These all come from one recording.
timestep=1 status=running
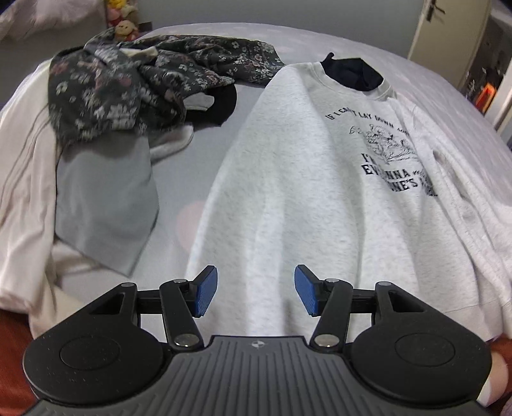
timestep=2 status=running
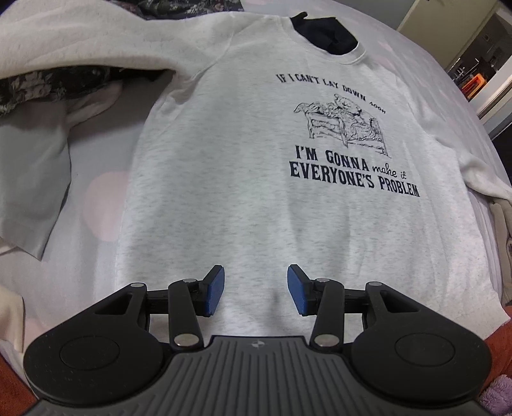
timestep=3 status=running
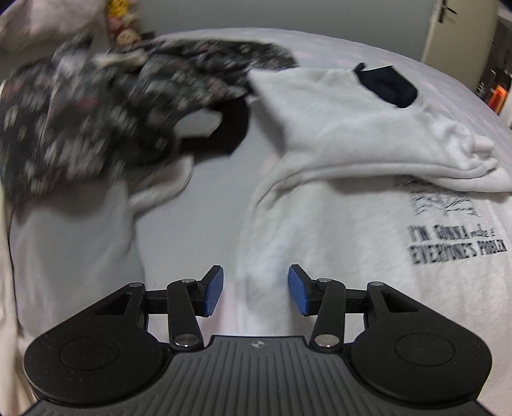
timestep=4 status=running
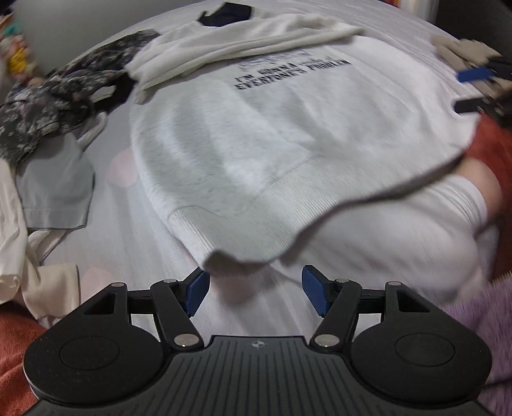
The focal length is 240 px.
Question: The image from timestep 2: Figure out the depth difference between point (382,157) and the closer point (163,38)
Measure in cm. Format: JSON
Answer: {"result_cm": 9}

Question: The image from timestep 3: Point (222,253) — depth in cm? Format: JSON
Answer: {"result_cm": 19}

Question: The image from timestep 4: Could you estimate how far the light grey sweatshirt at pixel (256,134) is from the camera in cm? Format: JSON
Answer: {"result_cm": 26}

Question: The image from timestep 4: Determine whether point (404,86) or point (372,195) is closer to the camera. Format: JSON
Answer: {"result": "point (372,195)"}

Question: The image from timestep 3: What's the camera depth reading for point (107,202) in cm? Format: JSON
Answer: {"result_cm": 17}

